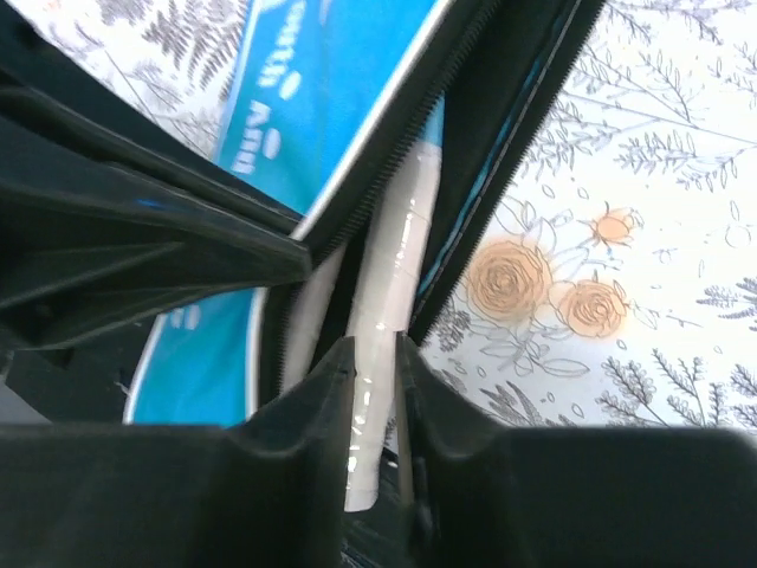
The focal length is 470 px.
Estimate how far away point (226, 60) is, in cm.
28.1
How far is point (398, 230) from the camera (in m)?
0.149
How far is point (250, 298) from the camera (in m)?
0.158
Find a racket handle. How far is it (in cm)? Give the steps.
Location: (385, 337)
Endpoints: (352, 310), (409, 321)
Apparent size = sqrt((409 - 352)^2 + (321 - 310)^2) = 58 px
Real size: about 1.9 cm
Depth = focal length * real size / apparent size = 470 * 1.9 / 58 = 15.4 cm
